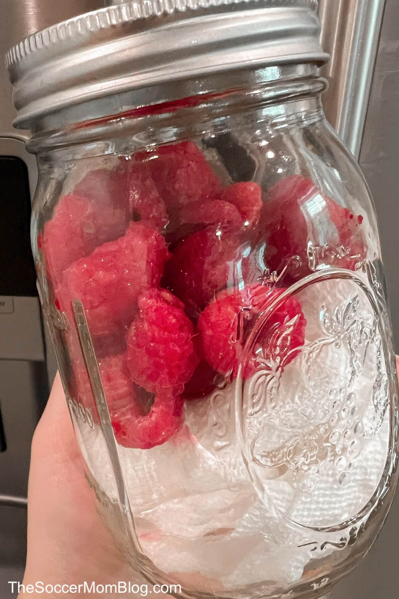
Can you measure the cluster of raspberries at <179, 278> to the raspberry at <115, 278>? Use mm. 14
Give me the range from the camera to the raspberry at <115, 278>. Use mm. 148
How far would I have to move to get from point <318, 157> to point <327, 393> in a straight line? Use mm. 59
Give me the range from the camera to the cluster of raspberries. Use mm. 149
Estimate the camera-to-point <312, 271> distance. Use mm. 155
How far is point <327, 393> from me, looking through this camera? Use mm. 158
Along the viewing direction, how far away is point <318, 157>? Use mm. 167
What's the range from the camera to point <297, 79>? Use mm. 149
